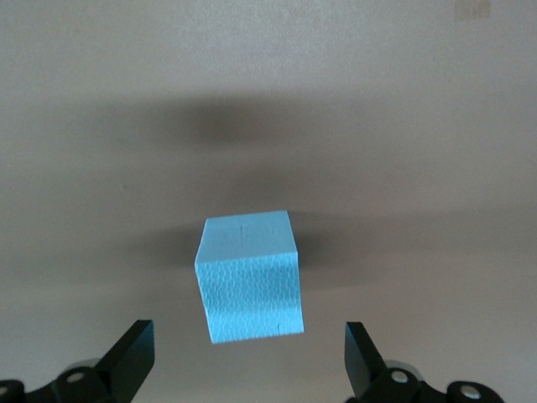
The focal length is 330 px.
how much sideways and how much vertical for the gripper to target the blue block -> Left 0.003 m, up 0.029 m.
how far do I still have to push forward to be even with the blue block -> 0.024 m.
